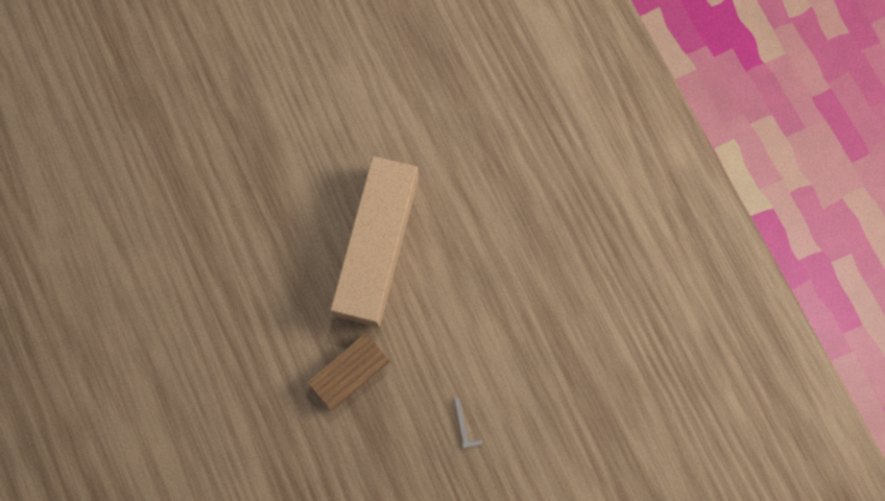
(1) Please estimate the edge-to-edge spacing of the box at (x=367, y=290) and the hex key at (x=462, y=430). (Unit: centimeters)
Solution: 8.5
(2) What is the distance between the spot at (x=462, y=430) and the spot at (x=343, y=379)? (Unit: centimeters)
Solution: 10.5
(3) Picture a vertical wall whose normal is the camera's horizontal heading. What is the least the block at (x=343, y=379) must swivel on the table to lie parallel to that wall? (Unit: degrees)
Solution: 41
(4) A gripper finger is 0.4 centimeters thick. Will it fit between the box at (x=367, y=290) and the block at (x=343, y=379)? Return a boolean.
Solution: True
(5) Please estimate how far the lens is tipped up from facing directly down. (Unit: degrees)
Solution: 11
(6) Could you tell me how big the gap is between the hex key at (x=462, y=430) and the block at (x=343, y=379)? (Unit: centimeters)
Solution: 6.1
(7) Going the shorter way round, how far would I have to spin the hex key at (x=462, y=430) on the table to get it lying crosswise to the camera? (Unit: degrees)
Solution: 79
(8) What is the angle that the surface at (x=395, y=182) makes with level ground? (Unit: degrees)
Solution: 0
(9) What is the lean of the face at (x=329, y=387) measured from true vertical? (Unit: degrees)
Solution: 90
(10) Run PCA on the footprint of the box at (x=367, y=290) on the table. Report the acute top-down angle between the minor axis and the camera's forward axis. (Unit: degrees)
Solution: 76
